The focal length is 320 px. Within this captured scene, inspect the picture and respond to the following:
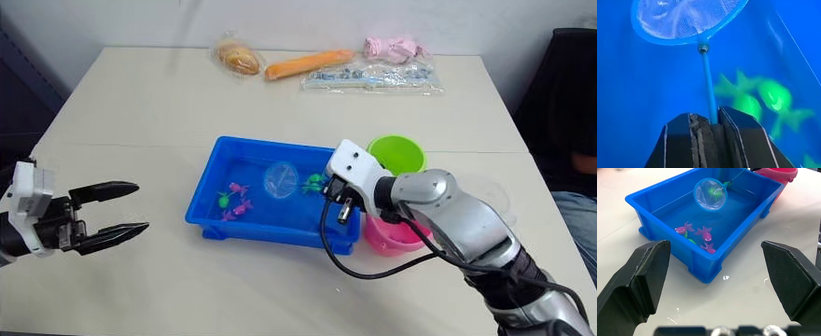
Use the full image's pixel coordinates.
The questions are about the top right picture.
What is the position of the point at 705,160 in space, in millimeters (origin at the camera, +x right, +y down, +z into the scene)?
(-1, 16, 67)

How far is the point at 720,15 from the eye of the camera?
6.92 inches

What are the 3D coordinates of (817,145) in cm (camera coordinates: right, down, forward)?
(6.4, 3.7, 19.1)

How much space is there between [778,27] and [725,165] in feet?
0.540

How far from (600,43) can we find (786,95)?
0.386 ft

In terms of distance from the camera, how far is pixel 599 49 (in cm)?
18.8

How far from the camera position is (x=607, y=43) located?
191 millimetres

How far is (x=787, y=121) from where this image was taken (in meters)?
0.193

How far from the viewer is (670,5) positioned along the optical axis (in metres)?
0.185

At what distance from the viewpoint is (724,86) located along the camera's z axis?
192 mm

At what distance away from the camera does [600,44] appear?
18.9cm

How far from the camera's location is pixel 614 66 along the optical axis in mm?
185

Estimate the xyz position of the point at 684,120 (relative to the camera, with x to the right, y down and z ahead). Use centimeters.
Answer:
(-0.6, 0.9, 8.0)

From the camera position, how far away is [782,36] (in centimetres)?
21.5
